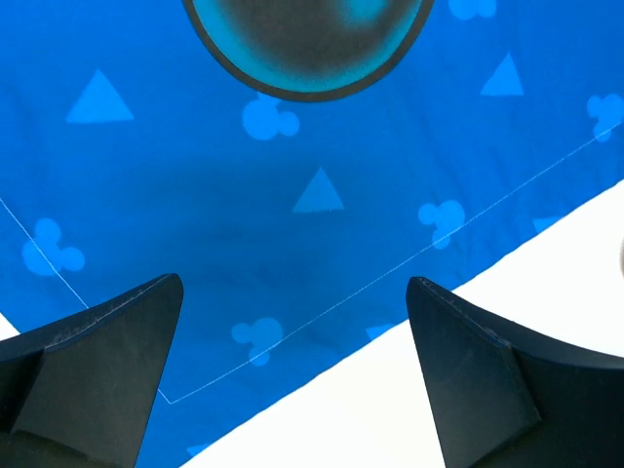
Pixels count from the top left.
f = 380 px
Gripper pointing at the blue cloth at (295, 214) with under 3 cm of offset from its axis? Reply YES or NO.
NO

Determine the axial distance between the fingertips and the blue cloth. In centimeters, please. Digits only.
9.1

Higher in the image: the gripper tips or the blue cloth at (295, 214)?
the blue cloth at (295, 214)

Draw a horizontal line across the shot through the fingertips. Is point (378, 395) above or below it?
below

